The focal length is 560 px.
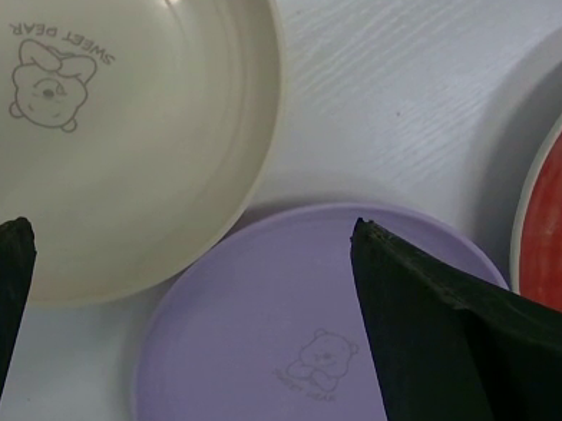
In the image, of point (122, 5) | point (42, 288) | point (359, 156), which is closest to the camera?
point (122, 5)

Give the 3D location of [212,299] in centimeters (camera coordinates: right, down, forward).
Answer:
(-3.5, 4.5, 28.5)

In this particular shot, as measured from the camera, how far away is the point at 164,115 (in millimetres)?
248

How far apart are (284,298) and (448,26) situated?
15.4 cm

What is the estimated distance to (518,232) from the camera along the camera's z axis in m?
0.28

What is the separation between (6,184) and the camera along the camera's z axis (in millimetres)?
243

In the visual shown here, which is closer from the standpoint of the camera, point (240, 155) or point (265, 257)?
point (240, 155)

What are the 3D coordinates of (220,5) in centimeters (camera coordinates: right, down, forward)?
(-2.6, -8.8, 23.4)

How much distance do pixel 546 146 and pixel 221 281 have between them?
6.46 inches

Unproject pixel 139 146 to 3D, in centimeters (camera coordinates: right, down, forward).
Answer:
(-6.5, -2.9, 25.0)

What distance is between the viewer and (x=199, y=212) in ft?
0.85

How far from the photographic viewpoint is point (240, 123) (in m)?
0.25

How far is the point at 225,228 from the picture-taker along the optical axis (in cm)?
24.8

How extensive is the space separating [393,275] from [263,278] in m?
0.17

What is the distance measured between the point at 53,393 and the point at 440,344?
250 millimetres

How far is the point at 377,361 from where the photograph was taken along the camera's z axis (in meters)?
0.13

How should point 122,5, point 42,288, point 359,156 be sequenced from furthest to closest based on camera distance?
1. point 359,156
2. point 42,288
3. point 122,5

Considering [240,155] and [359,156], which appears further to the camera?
[359,156]

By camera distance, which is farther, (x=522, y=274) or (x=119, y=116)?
(x=522, y=274)

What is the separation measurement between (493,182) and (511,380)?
0.777ft

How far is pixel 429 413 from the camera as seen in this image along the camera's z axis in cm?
10.4

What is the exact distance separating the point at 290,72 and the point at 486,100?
9.9 centimetres

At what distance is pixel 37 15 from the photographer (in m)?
0.22
